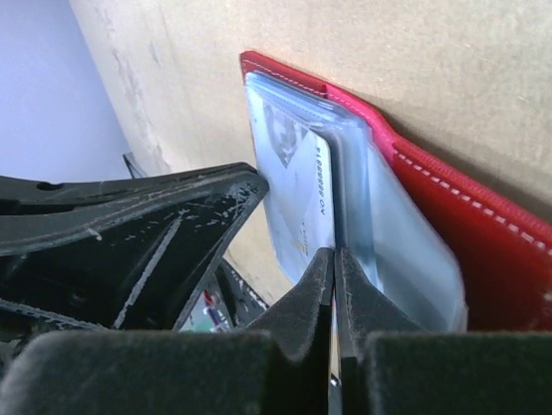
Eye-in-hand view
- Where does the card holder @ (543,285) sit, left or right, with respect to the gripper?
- right
